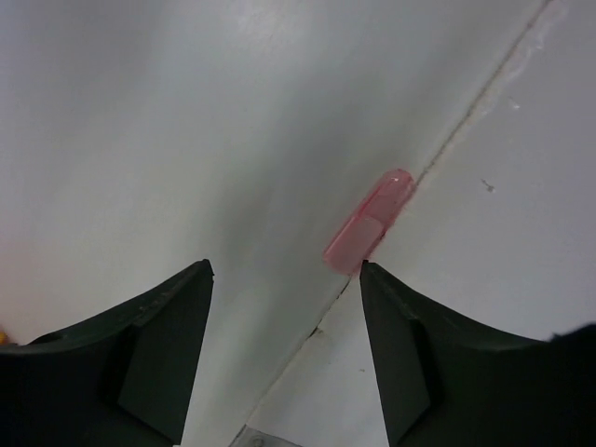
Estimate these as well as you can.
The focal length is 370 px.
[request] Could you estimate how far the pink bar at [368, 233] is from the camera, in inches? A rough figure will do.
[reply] 10 inches
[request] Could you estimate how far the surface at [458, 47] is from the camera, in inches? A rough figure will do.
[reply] 8 inches
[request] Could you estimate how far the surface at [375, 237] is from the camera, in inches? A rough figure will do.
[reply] 10 inches
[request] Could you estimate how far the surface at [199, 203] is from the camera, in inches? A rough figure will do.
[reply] 10 inches
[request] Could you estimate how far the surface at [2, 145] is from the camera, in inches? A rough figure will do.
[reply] 9 inches
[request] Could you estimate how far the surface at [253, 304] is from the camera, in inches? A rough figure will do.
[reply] 11 inches
